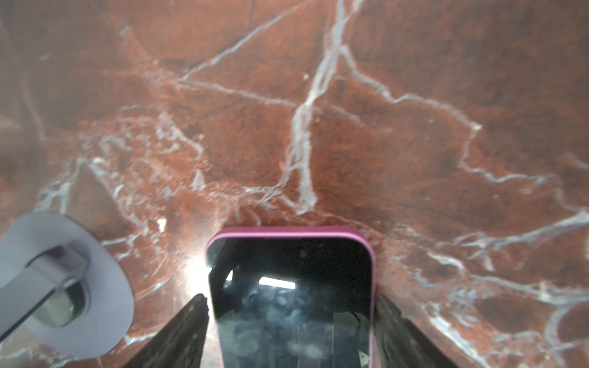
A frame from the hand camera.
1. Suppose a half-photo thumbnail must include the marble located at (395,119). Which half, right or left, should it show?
right
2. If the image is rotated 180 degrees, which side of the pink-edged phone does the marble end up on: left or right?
left
